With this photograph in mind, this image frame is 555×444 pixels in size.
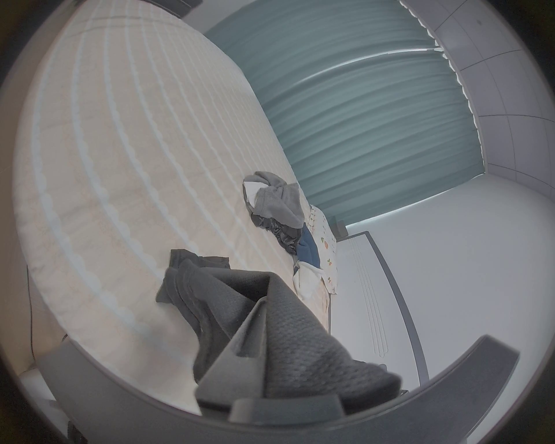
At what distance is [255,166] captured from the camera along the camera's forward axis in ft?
1.95

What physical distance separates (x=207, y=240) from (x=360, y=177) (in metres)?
1.65

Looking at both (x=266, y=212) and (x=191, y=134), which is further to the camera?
(x=266, y=212)

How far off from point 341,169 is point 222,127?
1378 millimetres

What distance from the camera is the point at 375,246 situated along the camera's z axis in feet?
3.64

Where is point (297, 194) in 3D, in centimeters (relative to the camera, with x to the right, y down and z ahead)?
(7.2, -9.5, 52.0)

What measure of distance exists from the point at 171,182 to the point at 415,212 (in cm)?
190.7

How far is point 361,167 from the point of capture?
1413 millimetres

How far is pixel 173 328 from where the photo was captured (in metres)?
0.16

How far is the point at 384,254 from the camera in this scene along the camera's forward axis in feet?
3.24

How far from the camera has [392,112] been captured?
1.07 m

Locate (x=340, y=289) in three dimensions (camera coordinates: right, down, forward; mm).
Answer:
(421, 452, 901)

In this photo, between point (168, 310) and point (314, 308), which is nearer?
point (168, 310)

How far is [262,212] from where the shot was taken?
433 millimetres

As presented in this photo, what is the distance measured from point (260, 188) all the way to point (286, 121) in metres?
1.39

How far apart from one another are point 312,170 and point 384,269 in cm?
118.6

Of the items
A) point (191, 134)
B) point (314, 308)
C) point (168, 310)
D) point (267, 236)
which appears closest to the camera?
point (168, 310)

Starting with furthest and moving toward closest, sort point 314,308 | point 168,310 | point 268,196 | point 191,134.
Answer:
point 314,308
point 268,196
point 191,134
point 168,310

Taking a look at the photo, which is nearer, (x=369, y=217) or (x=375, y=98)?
(x=375, y=98)

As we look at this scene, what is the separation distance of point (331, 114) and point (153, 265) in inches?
69.33

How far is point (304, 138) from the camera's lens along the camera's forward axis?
1.45 m

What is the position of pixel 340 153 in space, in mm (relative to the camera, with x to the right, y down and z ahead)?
(660, -721, 1417)

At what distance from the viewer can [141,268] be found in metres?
0.15
